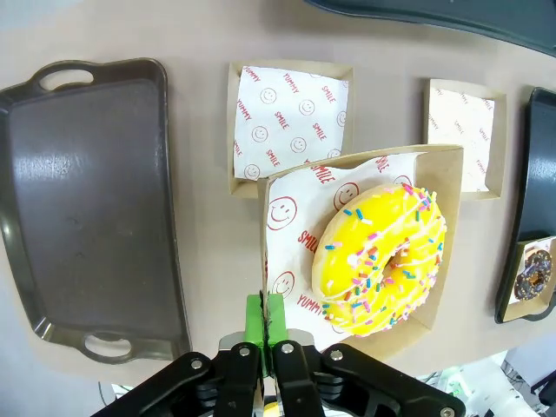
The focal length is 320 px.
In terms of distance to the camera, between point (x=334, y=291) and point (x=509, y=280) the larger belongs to point (x=509, y=280).
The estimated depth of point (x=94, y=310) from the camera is 394 millimetres.
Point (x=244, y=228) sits 378 millimetres from the camera.
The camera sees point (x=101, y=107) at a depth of 322 millimetres.
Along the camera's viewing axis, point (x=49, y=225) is 355 millimetres out.
